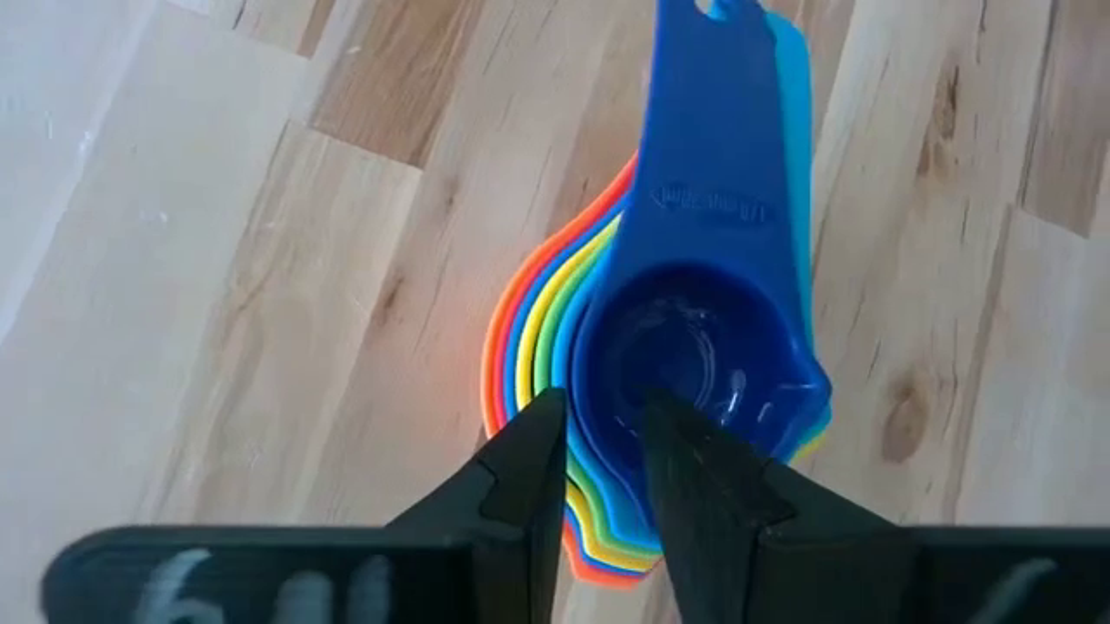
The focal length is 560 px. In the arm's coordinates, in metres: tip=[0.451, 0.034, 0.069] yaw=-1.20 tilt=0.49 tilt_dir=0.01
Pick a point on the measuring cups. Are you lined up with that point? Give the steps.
Measuring cups: pixel (573, 363)
Spot straight below the gripper: (598, 411)
Error right in the image: about -0.006 m
Error up in the image: about 0.010 m
Image right, in the arm's axes = (cos(yaw), sin(yaw)) = (cos(-1.20), sin(-1.20)) = (0.362, -0.932)
Image up, in the arm's axes = (-sin(yaw), cos(yaw)) = (0.932, 0.362)
Move = error right * image right + error up * image up = -0.006 * (0.362, -0.932) + 0.010 * (0.932, 0.362) = (0.007, 0.009) m
New position = tip + move = (0.451, 0.034) + (0.007, 0.009) = (0.458, 0.043) m
Distance to move = sqrt(0.007^2 + 0.009^2) = 0.011 m
Lined up (within 0.02 m)? 0.011 < 0.02, so yes
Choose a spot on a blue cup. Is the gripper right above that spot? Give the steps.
Blue cup: pixel (696, 347)
Spot straight below the gripper: (598, 411)
Error right in the image: about 0.027 m
Error up in the image: about 0.014 m
Image right, in the arm's axes = (cos(yaw), sin(yaw)) = (cos(-1.20), sin(-1.20)) = (0.362, -0.932)
Image up, in the arm's axes = (-sin(yaw), cos(yaw)) = (0.932, 0.362)
Move = error right * image right + error up * image up = 0.027 * (0.362, -0.932) + 0.014 * (0.932, 0.362) = (0.023, -0.020) m
New position = tip + move = (0.451, 0.034) + (0.023, -0.020) = (0.474, 0.014) m
Distance to move = sqrt(0.023^2 + (-0.020)^2) = 0.030 m
Lined up (within 0.02 m)? 0.030 >= 0.02, so no
